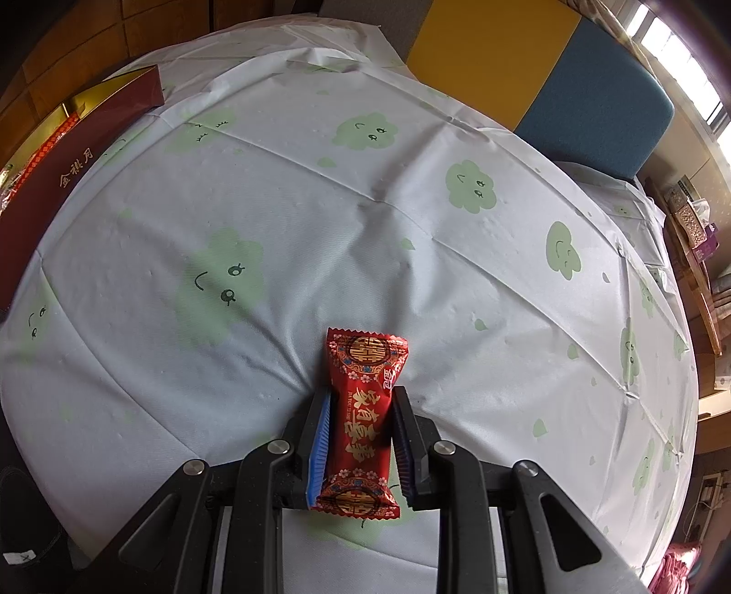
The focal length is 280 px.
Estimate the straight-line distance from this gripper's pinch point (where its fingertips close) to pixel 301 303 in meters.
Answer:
0.05

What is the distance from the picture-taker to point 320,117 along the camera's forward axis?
0.19 metres

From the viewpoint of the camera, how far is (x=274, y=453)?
0.07 meters

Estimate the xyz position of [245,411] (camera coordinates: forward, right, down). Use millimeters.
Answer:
(110, -49, 40)

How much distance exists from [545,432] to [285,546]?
0.15m

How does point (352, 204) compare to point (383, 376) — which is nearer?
point (383, 376)

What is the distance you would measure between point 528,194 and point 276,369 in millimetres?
251

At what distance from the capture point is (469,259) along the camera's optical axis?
16.3 centimetres

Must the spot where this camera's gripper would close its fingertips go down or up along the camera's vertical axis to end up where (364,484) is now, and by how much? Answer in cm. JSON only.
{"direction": "down", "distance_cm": 2.4}

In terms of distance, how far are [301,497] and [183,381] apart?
8.1 cm

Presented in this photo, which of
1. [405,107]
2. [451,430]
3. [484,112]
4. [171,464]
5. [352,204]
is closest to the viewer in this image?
[171,464]

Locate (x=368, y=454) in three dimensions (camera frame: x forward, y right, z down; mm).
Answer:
(97, 3, 51)

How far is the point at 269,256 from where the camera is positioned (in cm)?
13.8

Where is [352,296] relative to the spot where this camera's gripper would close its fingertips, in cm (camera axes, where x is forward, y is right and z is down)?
(1.0, -0.4, -4.8)

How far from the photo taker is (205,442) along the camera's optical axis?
101 mm

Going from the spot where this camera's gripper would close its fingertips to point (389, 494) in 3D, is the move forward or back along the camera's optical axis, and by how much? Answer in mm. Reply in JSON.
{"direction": "back", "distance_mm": 38}

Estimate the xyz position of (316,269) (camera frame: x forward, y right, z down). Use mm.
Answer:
(141, -22, -25)

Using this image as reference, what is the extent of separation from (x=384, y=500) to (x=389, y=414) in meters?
0.03

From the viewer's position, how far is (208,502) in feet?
0.18

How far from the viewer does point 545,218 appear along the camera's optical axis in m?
0.20

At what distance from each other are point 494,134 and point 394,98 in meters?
0.12

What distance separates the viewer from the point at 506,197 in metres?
0.20

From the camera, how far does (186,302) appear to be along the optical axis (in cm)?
12.0

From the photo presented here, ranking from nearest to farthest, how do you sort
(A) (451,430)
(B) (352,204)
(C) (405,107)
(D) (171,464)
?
1. (D) (171,464)
2. (A) (451,430)
3. (B) (352,204)
4. (C) (405,107)

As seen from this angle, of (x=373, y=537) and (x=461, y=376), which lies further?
(x=461, y=376)

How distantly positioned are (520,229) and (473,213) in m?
0.05
